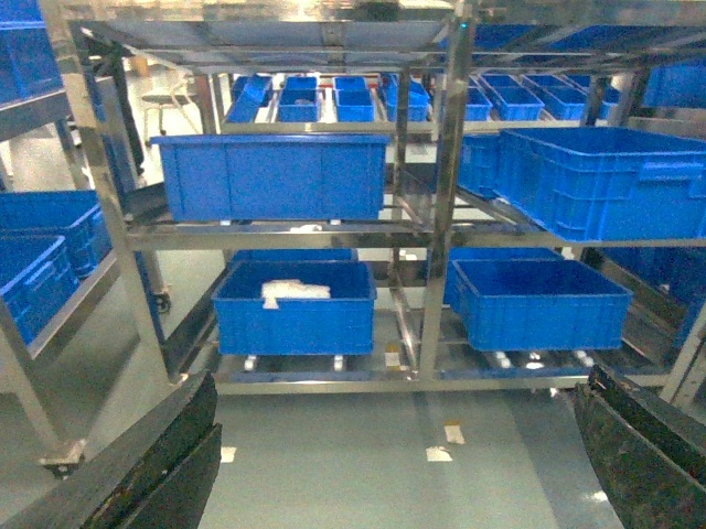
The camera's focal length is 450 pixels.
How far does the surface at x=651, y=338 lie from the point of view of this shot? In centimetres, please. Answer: 129.0 centimetres
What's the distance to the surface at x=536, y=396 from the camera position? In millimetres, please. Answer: 1444 millimetres
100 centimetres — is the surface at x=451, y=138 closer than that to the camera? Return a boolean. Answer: true
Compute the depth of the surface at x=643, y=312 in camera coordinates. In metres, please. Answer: 1.444 metres
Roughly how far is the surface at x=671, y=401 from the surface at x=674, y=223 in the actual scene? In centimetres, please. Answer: 68.9 centimetres
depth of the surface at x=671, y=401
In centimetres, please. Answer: 123.8 centimetres
